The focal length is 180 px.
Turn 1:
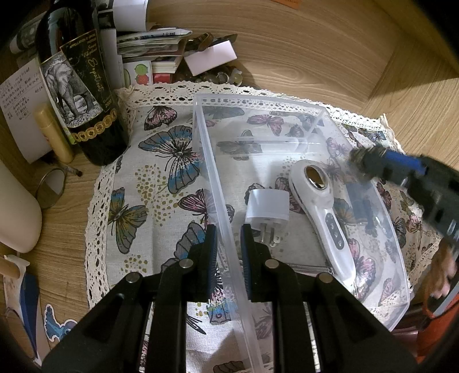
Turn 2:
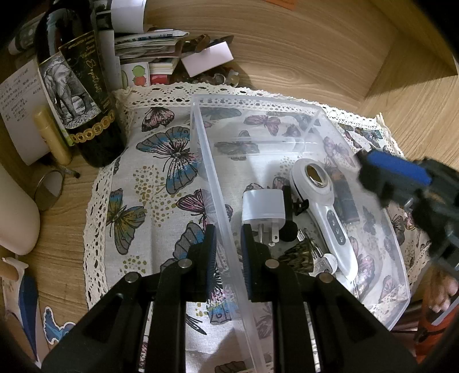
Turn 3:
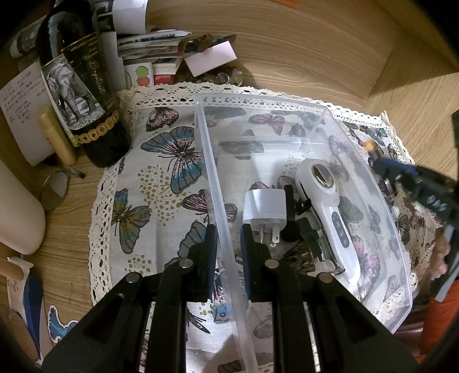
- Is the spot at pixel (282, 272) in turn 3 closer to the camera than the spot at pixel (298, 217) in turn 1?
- Yes
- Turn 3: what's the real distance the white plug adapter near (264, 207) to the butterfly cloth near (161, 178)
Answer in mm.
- 113mm
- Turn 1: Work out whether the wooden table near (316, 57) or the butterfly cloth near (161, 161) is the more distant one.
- The wooden table
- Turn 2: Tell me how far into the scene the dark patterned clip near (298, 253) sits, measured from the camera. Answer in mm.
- 145mm
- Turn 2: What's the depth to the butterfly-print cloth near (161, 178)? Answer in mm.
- 181mm
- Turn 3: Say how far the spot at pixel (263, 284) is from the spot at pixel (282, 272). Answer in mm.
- 10mm
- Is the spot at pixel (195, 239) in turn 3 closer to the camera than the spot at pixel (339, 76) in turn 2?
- Yes
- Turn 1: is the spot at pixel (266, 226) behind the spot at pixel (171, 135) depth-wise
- No
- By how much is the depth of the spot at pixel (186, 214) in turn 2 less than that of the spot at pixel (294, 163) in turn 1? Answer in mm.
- 60mm
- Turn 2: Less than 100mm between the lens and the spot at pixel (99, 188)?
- No
